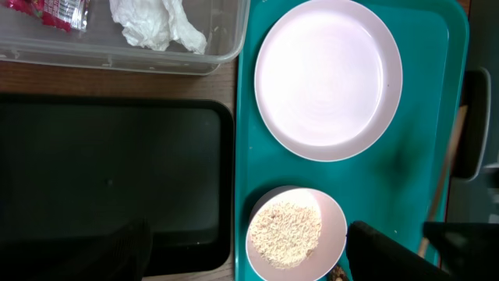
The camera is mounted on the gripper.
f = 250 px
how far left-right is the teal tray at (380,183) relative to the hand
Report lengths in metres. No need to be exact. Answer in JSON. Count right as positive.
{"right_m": 0.18}
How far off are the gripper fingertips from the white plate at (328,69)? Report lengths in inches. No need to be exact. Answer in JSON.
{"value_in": 10}
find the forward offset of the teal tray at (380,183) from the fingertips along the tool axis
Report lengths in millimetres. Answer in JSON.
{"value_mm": 217}
